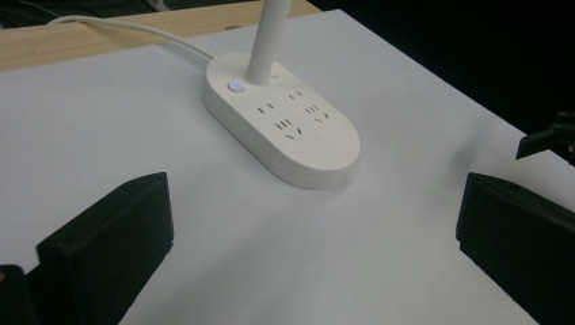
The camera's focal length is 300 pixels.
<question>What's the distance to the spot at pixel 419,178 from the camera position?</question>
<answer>333 mm</answer>
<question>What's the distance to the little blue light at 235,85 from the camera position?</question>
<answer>281 mm</answer>
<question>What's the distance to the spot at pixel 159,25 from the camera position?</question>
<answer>403 mm</answer>
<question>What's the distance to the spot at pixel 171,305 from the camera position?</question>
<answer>181 mm</answer>
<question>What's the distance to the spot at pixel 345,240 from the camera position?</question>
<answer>250 mm</answer>
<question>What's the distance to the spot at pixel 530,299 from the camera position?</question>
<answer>68 mm</answer>
